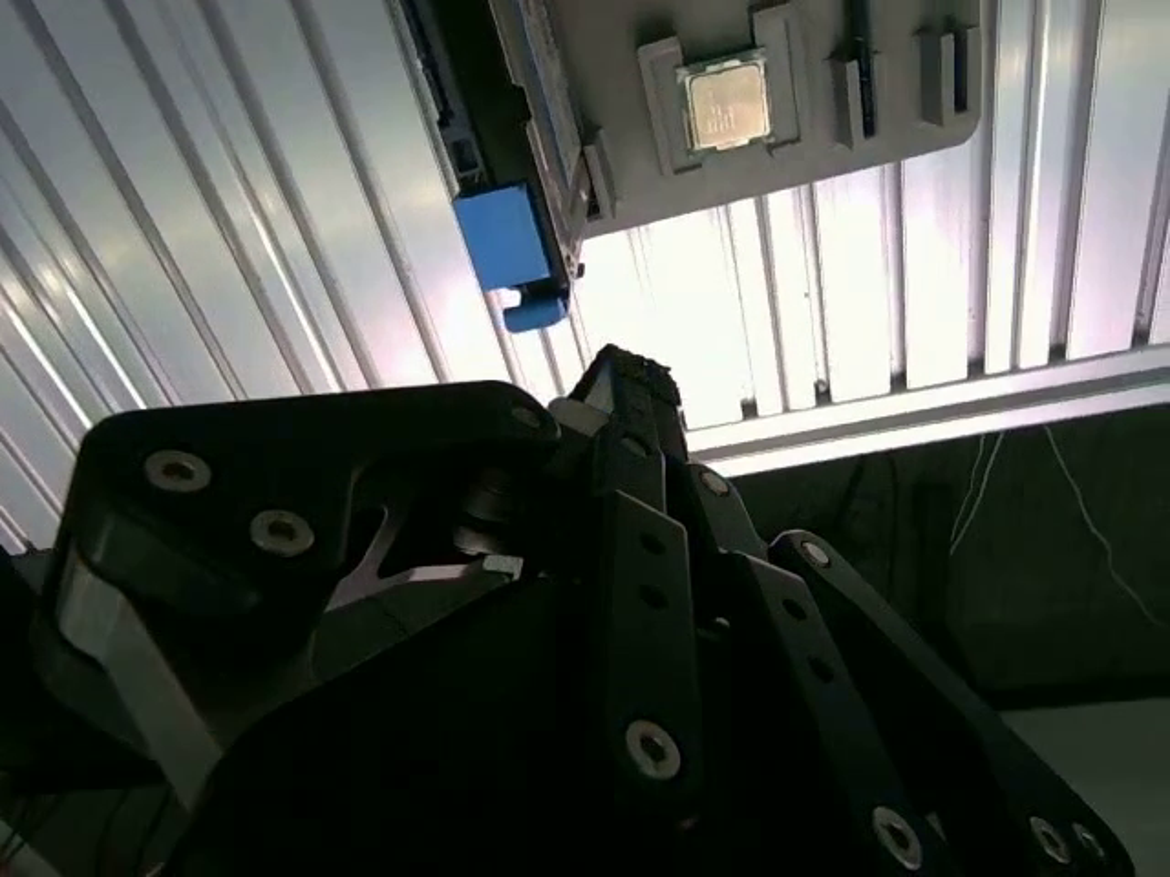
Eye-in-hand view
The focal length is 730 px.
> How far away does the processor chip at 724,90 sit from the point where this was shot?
About 30 centimetres.
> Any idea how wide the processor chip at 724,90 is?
About 3 centimetres.
